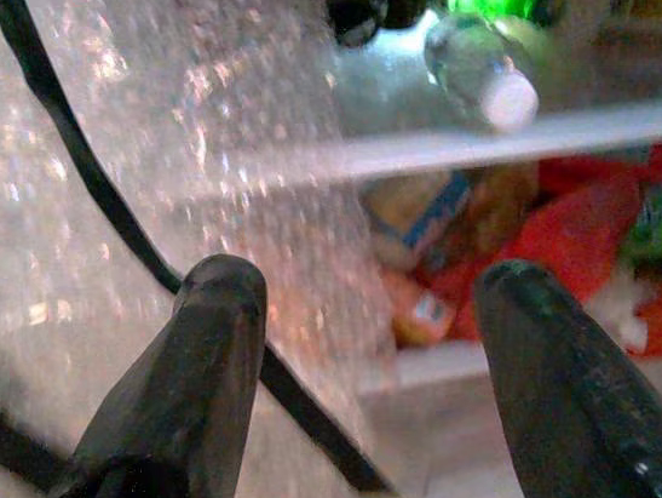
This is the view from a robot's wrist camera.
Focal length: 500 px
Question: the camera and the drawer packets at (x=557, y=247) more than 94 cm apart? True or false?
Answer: false

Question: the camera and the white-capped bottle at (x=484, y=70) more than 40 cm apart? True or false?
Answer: false

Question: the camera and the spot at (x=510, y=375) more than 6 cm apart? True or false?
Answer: true

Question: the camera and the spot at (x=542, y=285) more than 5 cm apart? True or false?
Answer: true

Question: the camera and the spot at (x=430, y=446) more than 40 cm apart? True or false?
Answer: true

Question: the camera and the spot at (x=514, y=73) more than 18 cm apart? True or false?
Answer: true

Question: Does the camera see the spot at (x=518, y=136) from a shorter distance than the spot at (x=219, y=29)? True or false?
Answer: false

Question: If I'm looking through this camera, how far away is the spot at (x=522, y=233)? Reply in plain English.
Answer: The camera is 42.5 cm from the spot at (x=522, y=233).

